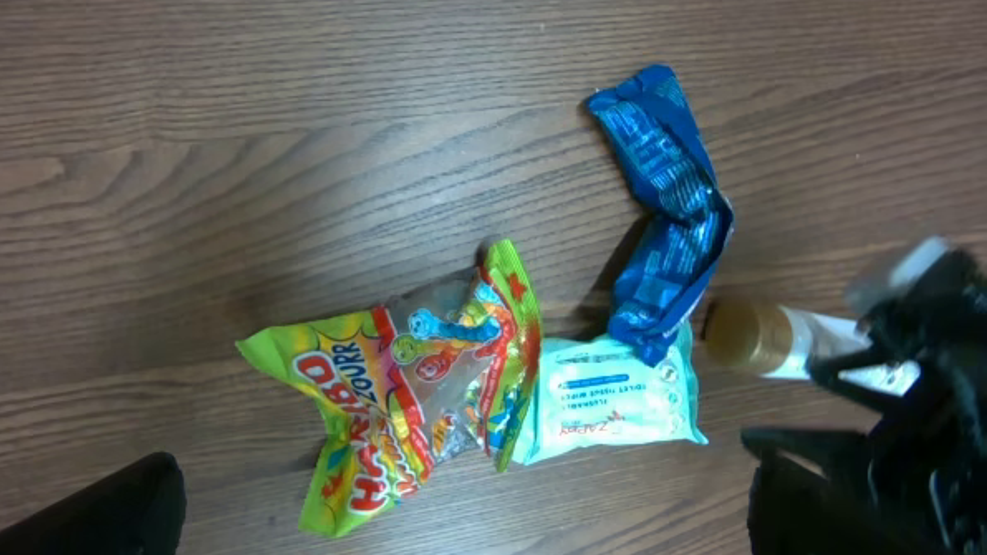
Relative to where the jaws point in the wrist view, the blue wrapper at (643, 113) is 29 millimeters up.
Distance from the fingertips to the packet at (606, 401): 255 millimeters.
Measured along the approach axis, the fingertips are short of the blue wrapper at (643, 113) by 261 millimeters.
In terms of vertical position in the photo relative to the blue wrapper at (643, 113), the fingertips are further down.
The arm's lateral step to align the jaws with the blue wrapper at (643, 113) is 108 millimeters to the right.
